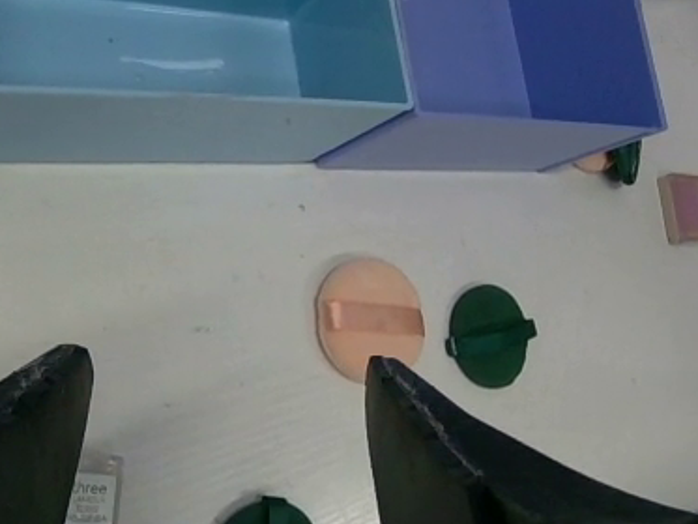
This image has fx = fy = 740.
The camera sees the point at column 517, row 201 at a depth of 0.430 meters.
The point at column 304, row 322 and the point at column 289, row 476 are 0.067 meters apart.
The point at column 94, row 229 lies at roughly 0.278 meters from the camera.
Measured from the camera, the point at column 465, row 354 is 0.377 meters away.
The camera is separated from the point at column 637, row 410 by 0.458 meters.
By my estimate, the point at column 304, row 322 is 0.328 meters from the camera.
